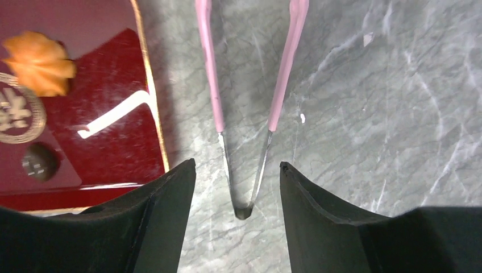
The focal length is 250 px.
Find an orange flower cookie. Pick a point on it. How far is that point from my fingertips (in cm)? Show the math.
Where the fingertips would meet: at (235, 166), depth ≈ 14.9 cm
Orange flower cookie: at (41, 65), depth ≈ 16.5 cm
Ahead = object depth - fingertip depth = 16.5 - 14.9 = 1.6 cm
Right of the fingertips ≈ -13.3 cm
Down from the fingertips ≈ -6.6 cm
Straight-line distance = √(ahead² + right² + down²) = √(1.6² + (-13.3)² + (-6.6)²) = 14.9 cm
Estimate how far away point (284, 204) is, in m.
0.13
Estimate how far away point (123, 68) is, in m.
0.18
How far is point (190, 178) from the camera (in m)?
0.14
